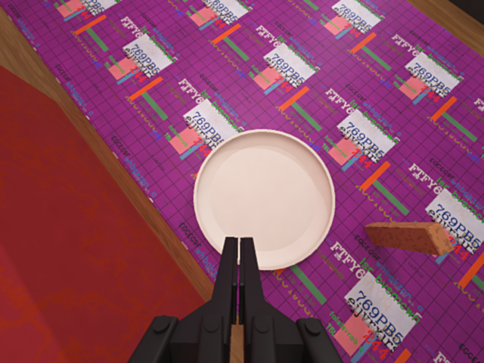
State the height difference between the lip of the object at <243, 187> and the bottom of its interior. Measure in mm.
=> approx. 11 mm
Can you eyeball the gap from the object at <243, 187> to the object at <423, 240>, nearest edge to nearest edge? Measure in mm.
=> approx. 44 mm
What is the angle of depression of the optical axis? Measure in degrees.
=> approx. 78 degrees
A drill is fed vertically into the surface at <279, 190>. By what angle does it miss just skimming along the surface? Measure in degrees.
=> approx. 90 degrees
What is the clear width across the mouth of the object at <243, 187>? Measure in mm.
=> approx. 163 mm
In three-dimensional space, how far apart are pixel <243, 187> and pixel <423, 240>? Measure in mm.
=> approx. 177 mm
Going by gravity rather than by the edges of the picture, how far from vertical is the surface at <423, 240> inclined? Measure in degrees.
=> approx. 0 degrees
